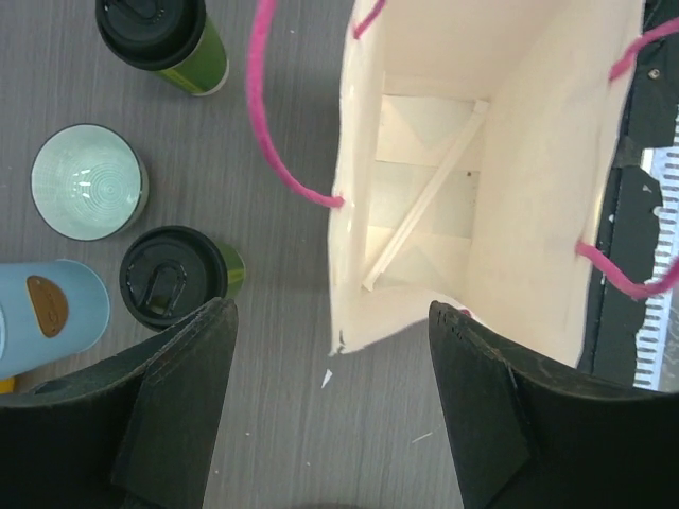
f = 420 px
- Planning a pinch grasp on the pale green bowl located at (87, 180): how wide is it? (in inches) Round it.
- Best guess: 4 inches.
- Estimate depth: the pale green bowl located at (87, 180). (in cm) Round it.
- Close to 43 centimeters.
